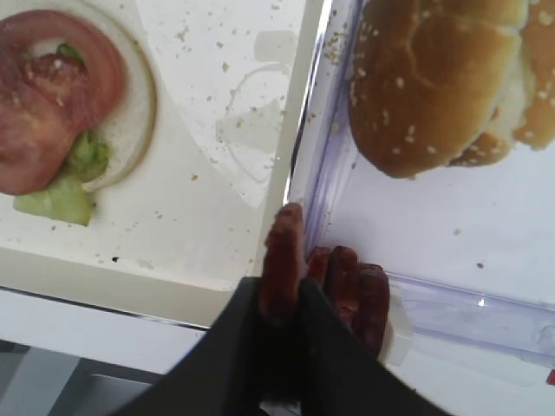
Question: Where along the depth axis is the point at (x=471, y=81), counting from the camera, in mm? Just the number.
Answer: 111

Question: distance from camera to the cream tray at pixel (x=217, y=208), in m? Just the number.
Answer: 0.233

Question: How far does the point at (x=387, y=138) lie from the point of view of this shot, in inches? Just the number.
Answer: 5.4

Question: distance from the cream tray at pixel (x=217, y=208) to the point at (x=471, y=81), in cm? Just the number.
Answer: 15.3

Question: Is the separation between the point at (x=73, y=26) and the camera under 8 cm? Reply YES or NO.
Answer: NO.

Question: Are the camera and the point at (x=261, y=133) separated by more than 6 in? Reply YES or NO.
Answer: YES.

